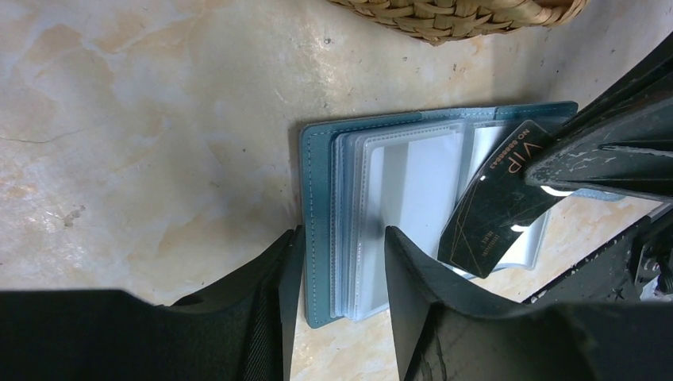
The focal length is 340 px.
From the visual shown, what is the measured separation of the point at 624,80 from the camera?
0.491ft

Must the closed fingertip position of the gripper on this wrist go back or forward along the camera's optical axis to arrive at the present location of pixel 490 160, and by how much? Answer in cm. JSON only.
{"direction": "forward", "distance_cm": 2.4}

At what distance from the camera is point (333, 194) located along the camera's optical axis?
0.477 feet

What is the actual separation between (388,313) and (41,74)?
0.19 metres

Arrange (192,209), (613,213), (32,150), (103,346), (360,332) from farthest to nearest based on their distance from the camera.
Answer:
(613,213), (360,332), (192,209), (32,150), (103,346)

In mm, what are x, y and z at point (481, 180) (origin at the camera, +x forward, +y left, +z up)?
(175, -71, 5)

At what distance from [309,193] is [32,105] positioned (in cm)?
9.2

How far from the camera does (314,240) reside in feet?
0.50

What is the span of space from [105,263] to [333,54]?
114 millimetres

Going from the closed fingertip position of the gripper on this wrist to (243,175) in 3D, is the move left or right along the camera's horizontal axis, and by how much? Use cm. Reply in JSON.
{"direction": "left", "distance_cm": 3.8}

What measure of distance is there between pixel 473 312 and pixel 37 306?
0.06 m

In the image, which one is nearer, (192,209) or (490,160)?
(192,209)

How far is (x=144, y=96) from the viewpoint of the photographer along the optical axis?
0.11 meters

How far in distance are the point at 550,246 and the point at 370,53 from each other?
21.3cm

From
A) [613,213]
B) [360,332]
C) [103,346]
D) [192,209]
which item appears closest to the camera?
[103,346]

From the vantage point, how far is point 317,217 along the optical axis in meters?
0.15

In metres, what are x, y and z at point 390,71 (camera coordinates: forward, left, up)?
(0.144, -0.020, 0.050)

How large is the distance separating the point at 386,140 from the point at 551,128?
0.315ft

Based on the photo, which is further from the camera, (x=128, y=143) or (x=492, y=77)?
(x=492, y=77)

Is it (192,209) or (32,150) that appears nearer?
(32,150)

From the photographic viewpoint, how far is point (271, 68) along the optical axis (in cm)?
12.3

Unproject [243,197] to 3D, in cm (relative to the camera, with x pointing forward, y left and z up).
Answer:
(13.6, 3.9, -0.3)

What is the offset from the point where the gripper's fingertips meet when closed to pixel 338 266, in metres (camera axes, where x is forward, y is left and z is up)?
(0.010, 0.002, -0.016)

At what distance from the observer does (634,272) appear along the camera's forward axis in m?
0.33

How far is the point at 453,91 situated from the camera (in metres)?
0.16

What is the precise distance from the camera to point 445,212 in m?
0.17

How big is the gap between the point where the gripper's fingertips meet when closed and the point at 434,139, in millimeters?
58
